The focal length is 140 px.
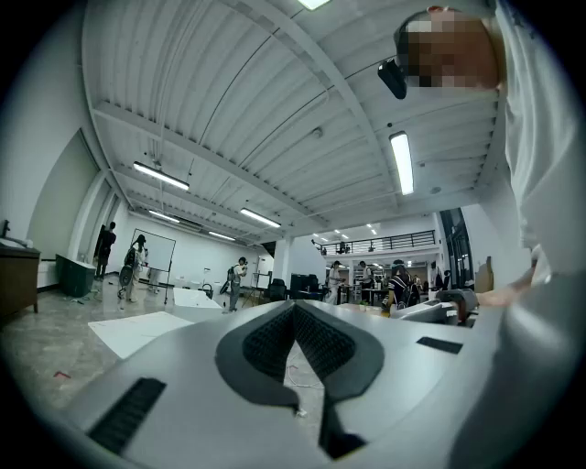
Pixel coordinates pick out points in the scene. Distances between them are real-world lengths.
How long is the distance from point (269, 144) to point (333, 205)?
213.0 centimetres

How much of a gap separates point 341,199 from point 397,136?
196.5 cm

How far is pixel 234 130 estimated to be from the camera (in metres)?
1.57

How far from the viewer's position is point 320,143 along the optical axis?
1718 mm

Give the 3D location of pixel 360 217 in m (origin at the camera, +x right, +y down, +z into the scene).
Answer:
(1.831, -0.428, 3.529)

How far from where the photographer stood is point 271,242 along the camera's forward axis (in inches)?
214.14

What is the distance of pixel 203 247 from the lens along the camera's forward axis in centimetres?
522.7

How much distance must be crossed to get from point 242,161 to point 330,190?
178.4 centimetres

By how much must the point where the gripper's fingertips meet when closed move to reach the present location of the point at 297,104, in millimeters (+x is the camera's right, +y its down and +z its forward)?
(38, -1512, 1120)

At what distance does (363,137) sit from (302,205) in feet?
6.98

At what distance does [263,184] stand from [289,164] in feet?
2.36

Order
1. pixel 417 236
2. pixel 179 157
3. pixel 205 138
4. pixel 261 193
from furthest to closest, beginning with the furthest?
1. pixel 417 236
2. pixel 261 193
3. pixel 179 157
4. pixel 205 138

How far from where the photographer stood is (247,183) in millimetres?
2410

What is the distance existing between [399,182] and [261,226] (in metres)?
4.25

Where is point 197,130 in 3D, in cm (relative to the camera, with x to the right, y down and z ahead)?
(-140.8, -151.5, 150.6)

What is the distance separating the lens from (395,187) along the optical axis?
90.95 inches

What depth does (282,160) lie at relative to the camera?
2102mm

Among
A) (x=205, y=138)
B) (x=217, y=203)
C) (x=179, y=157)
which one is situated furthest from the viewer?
(x=217, y=203)

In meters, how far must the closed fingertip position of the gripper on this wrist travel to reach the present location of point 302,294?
4.01

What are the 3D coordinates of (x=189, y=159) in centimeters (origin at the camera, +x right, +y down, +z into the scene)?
(-193.0, -137.9, 205.2)

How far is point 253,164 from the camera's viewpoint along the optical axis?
2207mm

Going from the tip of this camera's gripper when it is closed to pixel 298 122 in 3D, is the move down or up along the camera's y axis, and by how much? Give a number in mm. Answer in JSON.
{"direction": "up", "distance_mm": 1435}

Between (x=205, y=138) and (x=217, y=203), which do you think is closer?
(x=205, y=138)

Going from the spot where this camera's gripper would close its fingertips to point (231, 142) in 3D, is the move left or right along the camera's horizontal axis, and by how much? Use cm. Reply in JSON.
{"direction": "left", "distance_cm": 94.1}

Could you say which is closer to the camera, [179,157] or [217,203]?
[179,157]

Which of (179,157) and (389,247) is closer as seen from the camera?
(179,157)

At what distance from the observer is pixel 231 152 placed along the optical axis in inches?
76.98
